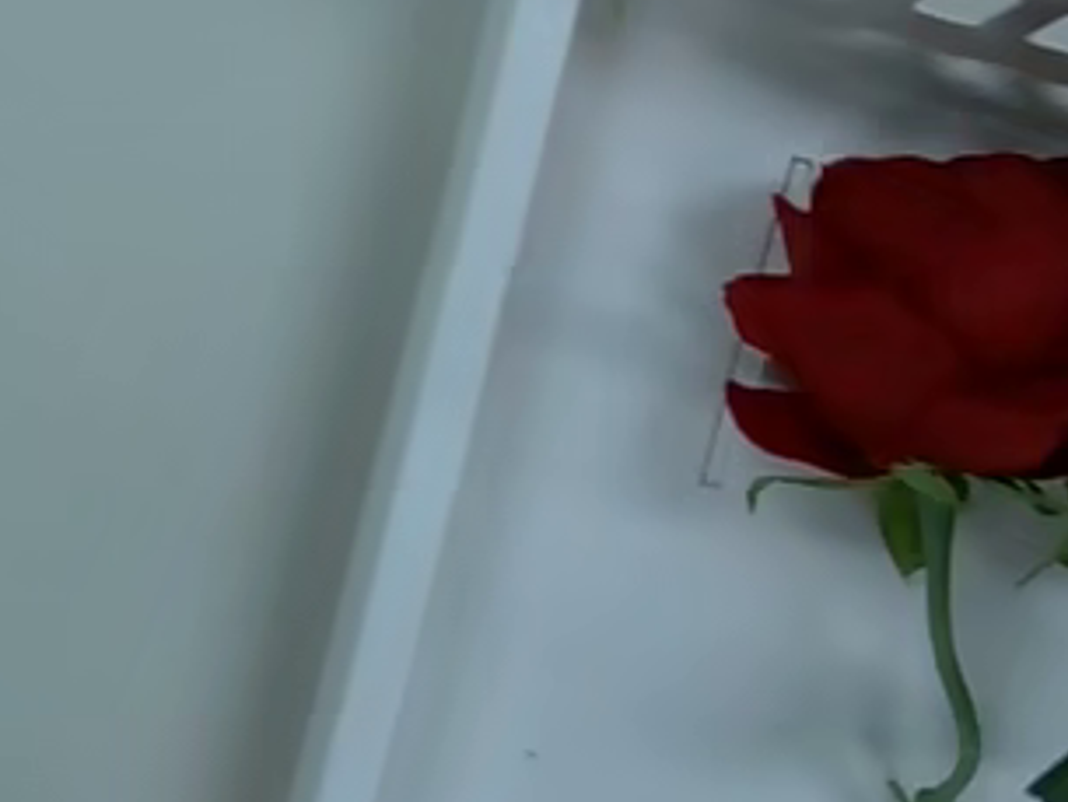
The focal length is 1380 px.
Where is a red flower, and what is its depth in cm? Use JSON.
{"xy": [971, 316], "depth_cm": 24.0}
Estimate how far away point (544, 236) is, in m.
0.30
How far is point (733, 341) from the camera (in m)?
0.30
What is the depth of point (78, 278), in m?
0.31
